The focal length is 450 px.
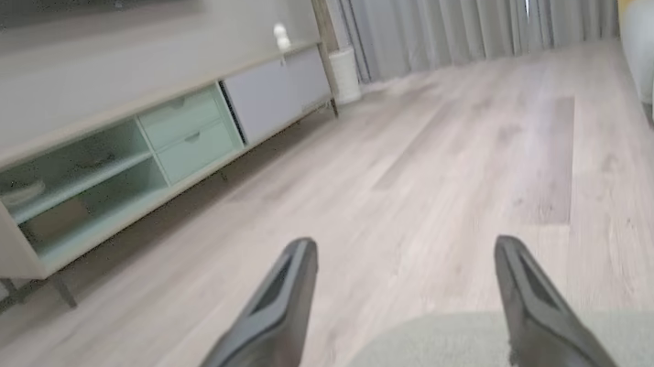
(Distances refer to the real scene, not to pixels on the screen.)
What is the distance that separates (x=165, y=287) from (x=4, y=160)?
0.58 m

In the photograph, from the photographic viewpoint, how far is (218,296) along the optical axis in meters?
1.36

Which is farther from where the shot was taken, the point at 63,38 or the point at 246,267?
the point at 63,38

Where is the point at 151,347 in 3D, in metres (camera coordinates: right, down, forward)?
(-0.452, 0.430, 1.222)

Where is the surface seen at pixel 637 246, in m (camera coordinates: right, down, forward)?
(0.724, 0.145, 0.937)

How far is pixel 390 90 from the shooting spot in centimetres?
332.3

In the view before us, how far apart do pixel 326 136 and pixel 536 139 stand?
4.183ft

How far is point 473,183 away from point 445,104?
1.13 metres

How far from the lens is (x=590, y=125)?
1627 millimetres

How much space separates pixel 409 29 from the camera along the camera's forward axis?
11.873 ft

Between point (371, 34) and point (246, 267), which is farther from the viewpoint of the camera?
point (371, 34)

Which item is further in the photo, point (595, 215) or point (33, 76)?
point (33, 76)

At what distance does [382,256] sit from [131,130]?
1.13 m

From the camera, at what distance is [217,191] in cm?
227.6

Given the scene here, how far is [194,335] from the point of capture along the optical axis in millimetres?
1211

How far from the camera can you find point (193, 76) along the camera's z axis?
2510 mm

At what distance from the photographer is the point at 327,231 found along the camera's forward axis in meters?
1.51
